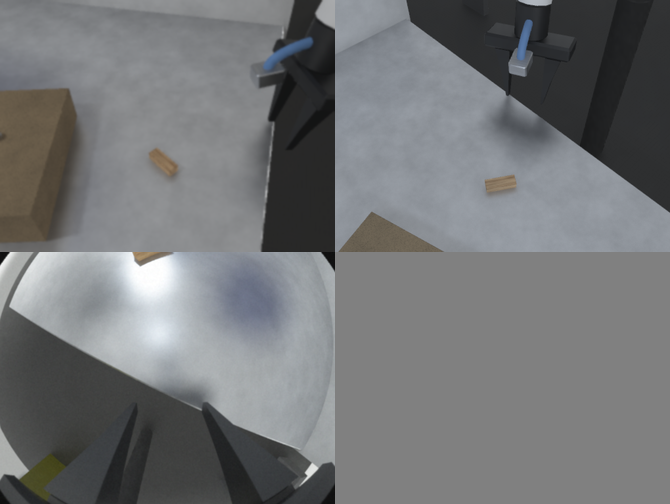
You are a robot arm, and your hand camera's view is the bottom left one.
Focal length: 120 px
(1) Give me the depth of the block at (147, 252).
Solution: Roughly 9.9 centimetres.
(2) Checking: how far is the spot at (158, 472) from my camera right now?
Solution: Roughly 87.8 centimetres.
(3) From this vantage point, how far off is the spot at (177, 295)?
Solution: Roughly 11.6 centimetres.
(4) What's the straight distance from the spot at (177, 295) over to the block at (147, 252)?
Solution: Roughly 7.9 centimetres.
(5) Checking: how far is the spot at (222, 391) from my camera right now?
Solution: Roughly 12.8 centimetres.
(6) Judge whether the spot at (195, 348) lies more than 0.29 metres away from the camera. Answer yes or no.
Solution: No.
